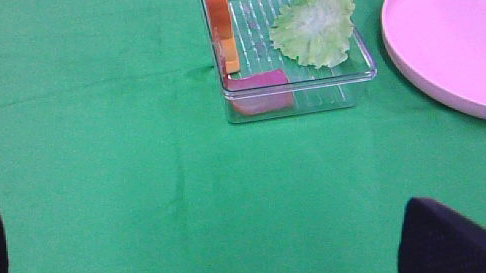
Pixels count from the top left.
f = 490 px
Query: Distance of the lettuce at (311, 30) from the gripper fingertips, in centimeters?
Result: 41.1
